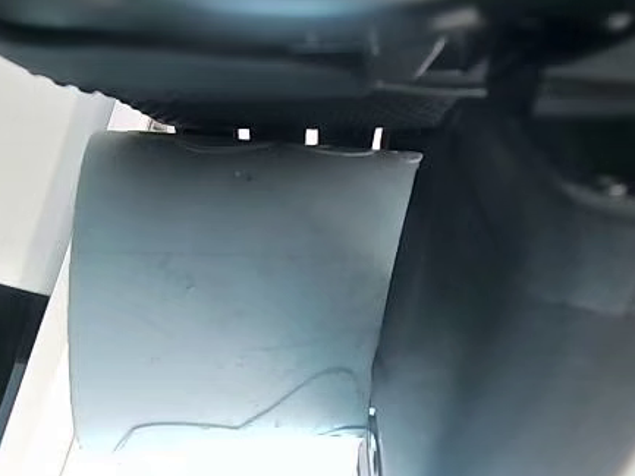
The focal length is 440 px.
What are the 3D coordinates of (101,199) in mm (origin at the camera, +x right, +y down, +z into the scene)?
(-40, -7, 80)

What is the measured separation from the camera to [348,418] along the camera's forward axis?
80 mm

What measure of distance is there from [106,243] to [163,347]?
21 mm

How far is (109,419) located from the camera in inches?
3.18

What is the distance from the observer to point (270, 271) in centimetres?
8.0

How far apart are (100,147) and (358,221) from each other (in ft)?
0.169

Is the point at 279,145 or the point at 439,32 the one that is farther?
the point at 279,145

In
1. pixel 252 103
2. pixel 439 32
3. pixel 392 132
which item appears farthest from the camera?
pixel 392 132

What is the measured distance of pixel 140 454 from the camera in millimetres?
83

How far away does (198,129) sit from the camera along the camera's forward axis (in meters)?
0.090

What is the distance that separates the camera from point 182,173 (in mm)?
83

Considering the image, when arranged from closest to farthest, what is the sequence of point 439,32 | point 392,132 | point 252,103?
1. point 439,32
2. point 252,103
3. point 392,132

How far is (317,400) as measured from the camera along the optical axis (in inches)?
3.14

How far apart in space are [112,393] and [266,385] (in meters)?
0.029

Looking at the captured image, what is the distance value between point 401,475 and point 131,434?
50 mm

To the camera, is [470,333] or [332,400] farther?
[332,400]

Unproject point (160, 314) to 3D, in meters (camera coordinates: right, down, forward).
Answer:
(-0.029, 0.014, 0.078)

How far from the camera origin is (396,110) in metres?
0.071

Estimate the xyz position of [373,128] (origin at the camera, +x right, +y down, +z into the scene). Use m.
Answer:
(0.011, -0.021, 0.087)

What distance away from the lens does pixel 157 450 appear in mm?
83

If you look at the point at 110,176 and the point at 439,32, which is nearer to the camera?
the point at 439,32

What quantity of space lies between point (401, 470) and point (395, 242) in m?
0.038
